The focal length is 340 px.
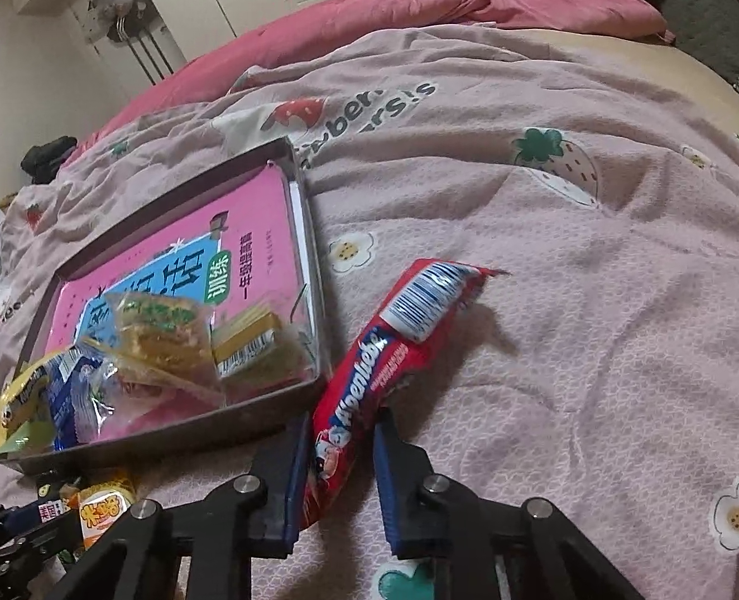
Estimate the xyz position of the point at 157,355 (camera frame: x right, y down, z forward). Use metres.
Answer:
(-0.085, 0.021, 0.117)

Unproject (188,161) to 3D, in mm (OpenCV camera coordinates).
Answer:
(-212, -171, 347)

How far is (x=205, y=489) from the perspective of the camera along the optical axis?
0.411 feet

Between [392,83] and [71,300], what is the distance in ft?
1.34

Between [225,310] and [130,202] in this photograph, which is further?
[130,202]

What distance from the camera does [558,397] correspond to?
109mm

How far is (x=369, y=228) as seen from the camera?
203mm

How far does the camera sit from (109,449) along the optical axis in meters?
0.12

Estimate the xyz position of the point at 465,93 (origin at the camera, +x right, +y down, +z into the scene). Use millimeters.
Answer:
(85, -178, 248)

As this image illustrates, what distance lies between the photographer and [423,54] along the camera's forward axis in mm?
354

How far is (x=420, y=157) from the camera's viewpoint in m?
0.22

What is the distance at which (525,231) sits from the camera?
0.17 m

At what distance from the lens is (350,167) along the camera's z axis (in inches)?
9.49

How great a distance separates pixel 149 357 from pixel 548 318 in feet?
0.53

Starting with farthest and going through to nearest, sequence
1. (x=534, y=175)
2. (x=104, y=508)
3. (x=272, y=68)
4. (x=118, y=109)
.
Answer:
(x=118, y=109) → (x=272, y=68) → (x=534, y=175) → (x=104, y=508)

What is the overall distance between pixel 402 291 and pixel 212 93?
62.5 cm

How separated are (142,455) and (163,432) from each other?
3.8 cm

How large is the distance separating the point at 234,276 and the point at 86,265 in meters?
0.23

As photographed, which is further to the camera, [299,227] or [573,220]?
[299,227]

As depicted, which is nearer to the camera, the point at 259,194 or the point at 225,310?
the point at 225,310

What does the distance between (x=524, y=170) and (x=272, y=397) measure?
19.0 cm

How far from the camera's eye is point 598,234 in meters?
0.15

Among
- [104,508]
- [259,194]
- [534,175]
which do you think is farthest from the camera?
[259,194]
